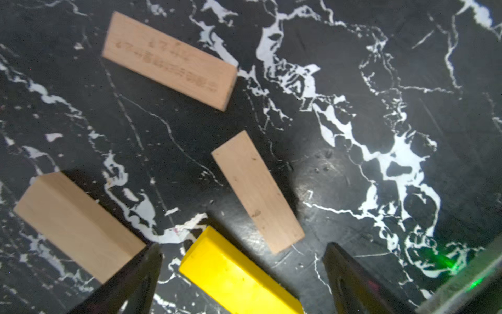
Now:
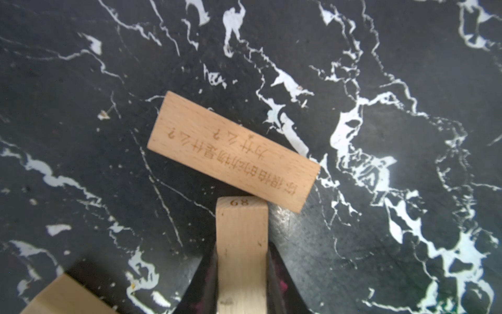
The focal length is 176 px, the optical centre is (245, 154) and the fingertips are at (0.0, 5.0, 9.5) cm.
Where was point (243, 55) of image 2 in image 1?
out of view
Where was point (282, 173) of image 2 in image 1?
[205, 74]
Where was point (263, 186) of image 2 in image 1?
[190, 85]
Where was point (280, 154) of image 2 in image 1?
[202, 58]
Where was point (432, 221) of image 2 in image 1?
[363, 125]
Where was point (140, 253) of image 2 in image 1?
[112, 156]
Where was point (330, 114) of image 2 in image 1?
[254, 30]
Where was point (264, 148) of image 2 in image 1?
[189, 53]
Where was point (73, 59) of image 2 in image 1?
[55, 5]
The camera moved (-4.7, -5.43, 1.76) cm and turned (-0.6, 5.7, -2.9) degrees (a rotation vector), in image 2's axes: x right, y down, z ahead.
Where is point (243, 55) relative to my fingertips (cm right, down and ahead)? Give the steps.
Same point in image 1: out of view, so can't triangulate
Depth ≈ 8.4 cm
Right of the camera ≈ -0.1 cm
Down from the camera ≈ -4.4 cm
From the fingertips = (right, down, depth) - fingertips = (-0.1, -4.4, 8.4) - (0.0, 5.0, 9.5) = (-0.1, -9.4, -1.1) cm
Would the fingertips close on that exact spot? no
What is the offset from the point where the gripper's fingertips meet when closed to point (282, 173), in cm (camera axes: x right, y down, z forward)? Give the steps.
Same point in image 1: (205, 74)
Lens distortion: small
Without the rotation = (205, 74) rotated by (0.6, -5.7, 2.9) degrees = (190, 67)
Parallax in y = 67 - 173 = -106 px
Pixels from centre = 67 - 154 = -87 px
Depth = (focal length × move down - pixels from centre × move ahead) / parallax = (176 × (-5.43) - (-87) × 1.76) / (-106) = (-955.68 - (-153.12)) / (-106) = -802.56 / (-106) = 7.6 cm
Right of the camera = (x - centre x) × depth / focal length = (282 - 245) × 7.6 / 176 = 1.6 cm
Down from the camera = (y - centre y) × depth / focal length = (173 - 154) × 7.6 / 176 = 0.8 cm
From the fingertips = (right, down, depth) - fingertips = (1.6, 0.8, 7.6) - (0.0, 5.0, 9.5) = (1.6, -4.2, -1.9) cm
Would the fingertips close on that exact spot? no
